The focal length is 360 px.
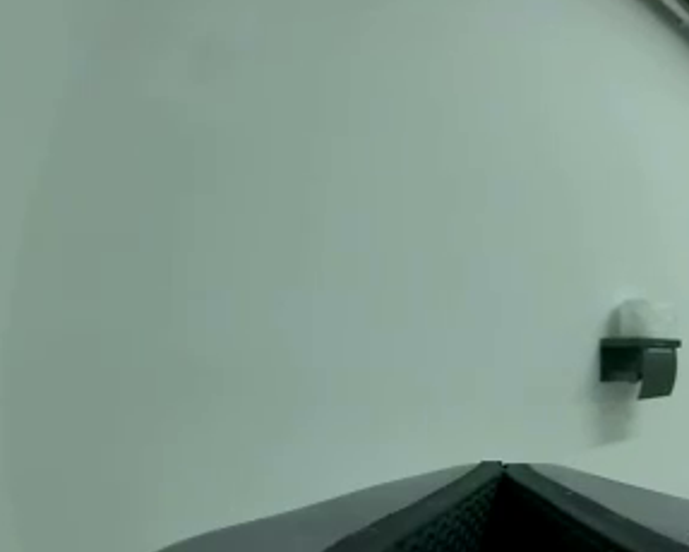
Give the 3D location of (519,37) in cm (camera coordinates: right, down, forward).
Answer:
(37.4, -59.4, 71.6)

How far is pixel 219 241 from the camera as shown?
54.6cm

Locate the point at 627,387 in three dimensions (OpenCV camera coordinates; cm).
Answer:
(61.1, 26.2, 61.7)

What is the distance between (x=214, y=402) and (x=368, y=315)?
249 mm

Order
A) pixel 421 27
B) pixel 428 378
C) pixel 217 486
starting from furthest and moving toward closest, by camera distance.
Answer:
1. pixel 421 27
2. pixel 428 378
3. pixel 217 486

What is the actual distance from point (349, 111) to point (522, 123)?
368 millimetres

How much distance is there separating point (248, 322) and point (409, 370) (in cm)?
24.7

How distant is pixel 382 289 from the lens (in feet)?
1.88

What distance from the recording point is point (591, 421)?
23.27 inches

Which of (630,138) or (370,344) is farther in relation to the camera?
(630,138)

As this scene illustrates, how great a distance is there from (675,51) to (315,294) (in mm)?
1607

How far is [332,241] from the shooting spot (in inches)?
22.56

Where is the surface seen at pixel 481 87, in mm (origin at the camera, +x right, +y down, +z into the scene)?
(256, -398, 668)

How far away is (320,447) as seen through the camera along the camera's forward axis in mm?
521

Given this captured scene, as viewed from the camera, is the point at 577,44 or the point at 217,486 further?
the point at 577,44

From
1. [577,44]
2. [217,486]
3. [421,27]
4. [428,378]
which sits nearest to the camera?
[217,486]

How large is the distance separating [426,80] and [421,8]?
0.649ft

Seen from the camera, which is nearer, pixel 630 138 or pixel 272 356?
pixel 272 356

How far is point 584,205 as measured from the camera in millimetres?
668

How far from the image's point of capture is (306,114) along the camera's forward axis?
1.961ft

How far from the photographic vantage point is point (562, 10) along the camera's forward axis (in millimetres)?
768

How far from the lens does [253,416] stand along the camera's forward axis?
515mm

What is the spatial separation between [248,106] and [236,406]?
446 millimetres
